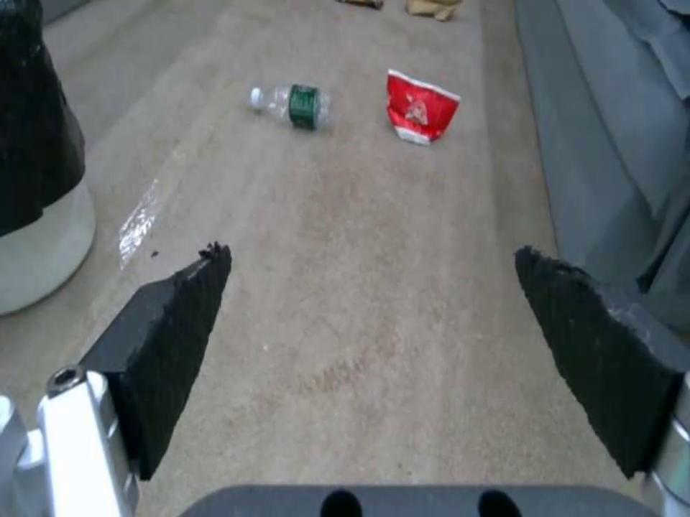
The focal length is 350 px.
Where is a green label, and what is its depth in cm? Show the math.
Position in the image: (302, 95)
Endpoints: (289, 105), (316, 108)
Size in the image = √((316 − 289)² + (108 − 105)²) = 27 px
Physical size ≈ 5.8 cm
Distance = focal length × physical size / size in the image = 350 × 5.8 / 27 = 75.2 cm
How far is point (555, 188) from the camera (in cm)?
70.7
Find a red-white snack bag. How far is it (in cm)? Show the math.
Position in the image: (422, 108)
Endpoints: (388, 100), (448, 123)
Size in the image = √((448 − 388)² + (123 − 100)²) = 64 px
Physical size ≈ 13.7 cm
Distance = focal length × physical size / size in the image = 350 × 13.7 / 64 = 74.9 cm
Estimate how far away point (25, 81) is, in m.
0.358
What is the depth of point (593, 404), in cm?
9.3
